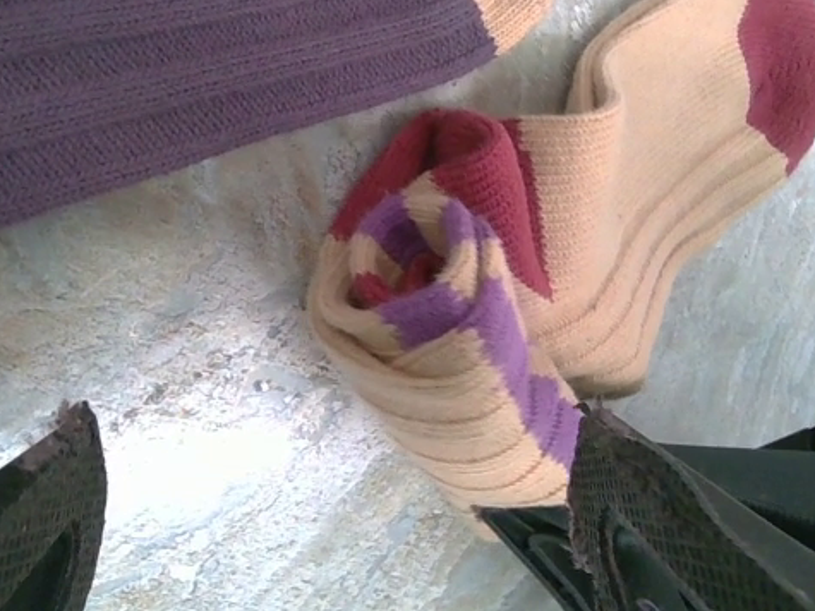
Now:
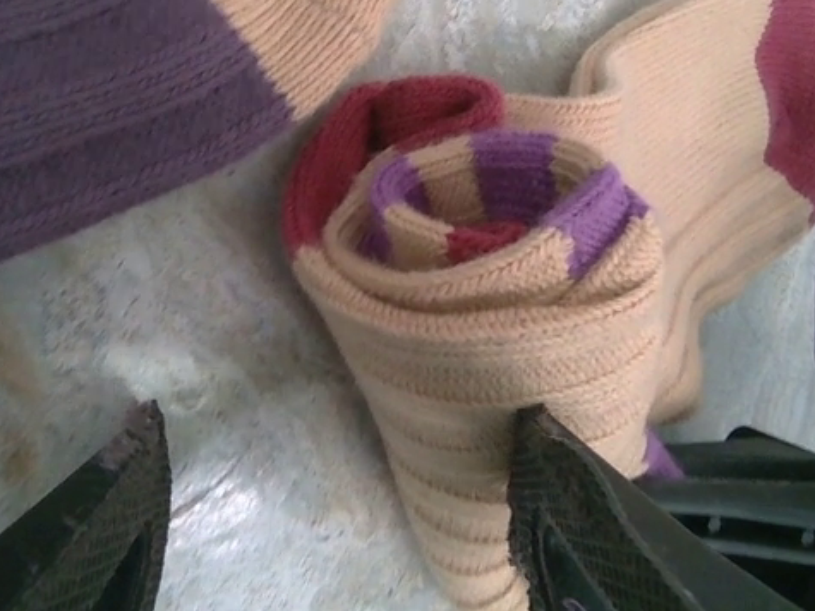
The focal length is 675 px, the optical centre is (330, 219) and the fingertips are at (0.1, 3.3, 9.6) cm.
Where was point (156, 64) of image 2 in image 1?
[429, 11]
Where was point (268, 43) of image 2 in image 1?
[487, 5]
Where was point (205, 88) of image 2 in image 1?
[452, 28]
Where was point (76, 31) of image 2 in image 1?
out of view
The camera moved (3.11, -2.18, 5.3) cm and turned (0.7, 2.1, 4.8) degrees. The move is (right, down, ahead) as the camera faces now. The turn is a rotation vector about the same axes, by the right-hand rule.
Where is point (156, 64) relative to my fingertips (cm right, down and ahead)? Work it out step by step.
In image 1: (429, 11)
Lens distortion: small
With the camera's turn undone = (429, 11) rotated by (-0.7, -2.1, -4.8) degrees = (386, 14)
Shift in x = 386 - 156 = 230 px
Pixels from centre = 386 - 330 = 56 px
Depth = (focal length · move right - pixels from centre · move ahead) / shift = (675 · 3.11 - 56 · 5.3) / 230 = (2099.25 - 296.8) / 230 = 1802.45 / 230 = 7.8 cm
Right of the camera = (x - centre x) · depth / focal length = (156 - 330) · 7.8 / 675 = -2.0 cm
Down from the camera = (y - centre y) · depth / focal length = (64 - 219) · 7.8 / 675 = -1.8 cm
From the fingertips = (right, down, depth) - fingertips = (-2.0, -1.8, 7.8) - (0.1, 3.3, 9.6) = (-2.1, -5.1, -1.8) cm
Between the fingers? no
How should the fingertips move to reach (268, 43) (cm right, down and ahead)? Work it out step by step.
In image 1: (487, 5)
Lens distortion: small
With the camera's turn undone = (487, 5) rotated by (-0.7, -2.1, -4.8) degrees = (443, 4)
Shift in x = 443 - 268 = 175 px
Pixels from centre = 443 - 330 = 113 px
Depth = (focal length · move right - pixels from centre · move ahead) / shift = (675 · 3.11 - 113 · 5.3) / 175 = (2099.25 - 598.9) / 175 = 1500.35 / 175 = 8.6 cm
Right of the camera = (x - centre x) · depth / focal length = (268 - 330) · 8.6 / 675 = -0.8 cm
Down from the camera = (y - centre y) · depth / focal length = (43 - 219) · 8.6 / 675 = -2.2 cm
From the fingertips = (right, down, depth) - fingertips = (-0.8, -2.2, 8.6) - (0.1, 3.3, 9.6) = (-0.9, -5.5, -1.0) cm
Between the fingers? no
